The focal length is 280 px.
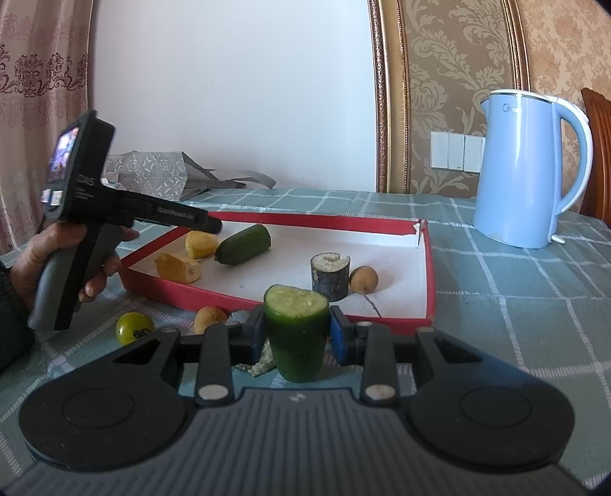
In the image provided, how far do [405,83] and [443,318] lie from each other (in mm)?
569

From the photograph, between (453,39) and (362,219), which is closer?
(362,219)

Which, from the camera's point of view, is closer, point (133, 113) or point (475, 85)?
point (475, 85)

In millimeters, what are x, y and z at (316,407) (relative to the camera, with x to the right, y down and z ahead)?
(4, 35, 52)

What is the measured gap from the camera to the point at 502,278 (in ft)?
0.856

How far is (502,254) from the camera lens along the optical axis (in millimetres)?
313

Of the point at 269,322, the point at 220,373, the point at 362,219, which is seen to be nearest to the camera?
the point at 220,373

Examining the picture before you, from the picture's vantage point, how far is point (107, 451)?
3.2 centimetres

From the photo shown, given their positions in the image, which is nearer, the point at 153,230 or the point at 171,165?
the point at 153,230

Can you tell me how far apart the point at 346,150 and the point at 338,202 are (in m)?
0.285

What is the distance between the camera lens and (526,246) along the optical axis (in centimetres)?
32.2

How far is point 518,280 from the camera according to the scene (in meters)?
0.253

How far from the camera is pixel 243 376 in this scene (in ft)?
0.594

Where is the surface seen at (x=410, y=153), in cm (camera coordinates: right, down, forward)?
(27.5, -21.3, 62.7)

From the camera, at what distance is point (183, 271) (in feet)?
0.934

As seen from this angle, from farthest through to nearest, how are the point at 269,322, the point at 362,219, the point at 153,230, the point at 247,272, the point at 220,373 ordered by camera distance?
1. the point at 153,230
2. the point at 362,219
3. the point at 247,272
4. the point at 269,322
5. the point at 220,373

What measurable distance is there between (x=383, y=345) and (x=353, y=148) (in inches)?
29.51

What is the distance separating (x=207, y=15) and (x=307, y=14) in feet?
1.173

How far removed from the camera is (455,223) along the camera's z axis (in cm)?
41.9

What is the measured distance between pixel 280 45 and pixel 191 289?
0.779 m

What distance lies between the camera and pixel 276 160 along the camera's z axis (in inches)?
33.07

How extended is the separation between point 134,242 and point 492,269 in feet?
1.721

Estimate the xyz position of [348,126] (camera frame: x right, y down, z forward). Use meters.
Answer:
(0.145, -0.321, 0.736)
